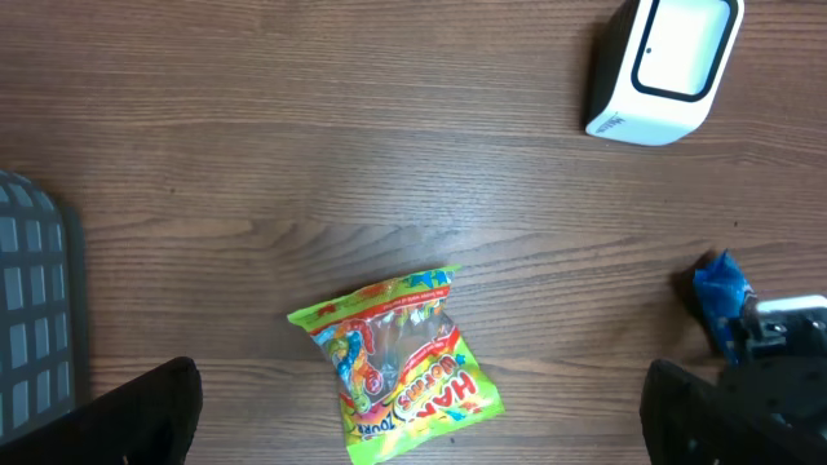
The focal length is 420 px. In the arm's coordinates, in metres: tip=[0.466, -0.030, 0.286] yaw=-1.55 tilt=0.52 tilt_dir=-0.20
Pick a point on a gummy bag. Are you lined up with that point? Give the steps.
Gummy bag: pixel (418, 389)
Where the gripper would land: (374, 289)
Offset right in the picture ≈ 0.036 m
Offset up in the picture ≈ -0.083 m
Picture right, in the arm's axes = (cos(yaw), sin(yaw)) = (cos(-1.55), sin(-1.55)) = (0.021, -1.000)
Picture up, in the arm's axes = (-sin(yaw), cos(yaw)) = (1.000, 0.021)
Move = offset right * picture right + offset up * picture up = 0.036 * (0.021, -1.000) + (-0.083) * (1.000, 0.021) = (-0.082, -0.038) m
New position = tip + move = (0.466, -0.030) + (-0.082, -0.038) = (0.384, -0.068) m
Distance to move = sqrt((-0.082)^2 + (-0.038)^2) = 0.090 m
Lined up (within 0.02 m)? 0.090 >= 0.02, so no
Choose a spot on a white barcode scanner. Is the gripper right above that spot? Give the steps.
White barcode scanner: pixel (667, 40)
Where the gripper would land: (374, 289)
Offset right in the picture ≈ 0.232 m
Offset up in the picture ≈ 0.206 m
Picture right, in the arm's axes = (cos(yaw), sin(yaw)) = (cos(-1.55), sin(-1.55)) = (0.021, -1.000)
Picture up, in the arm's axes = (-sin(yaw), cos(yaw)) = (1.000, 0.021)
Move = offset right * picture right + offset up * picture up = 0.232 * (0.021, -1.000) + 0.206 * (1.000, 0.021) = (0.211, -0.228) m
New position = tip + move = (0.466, -0.030) + (0.211, -0.228) = (0.677, -0.258) m
Distance to move = sqrt(0.211^2 + (-0.228)^2) = 0.311 m
Lined up (within 0.02 m)? 0.311 >= 0.02, so no
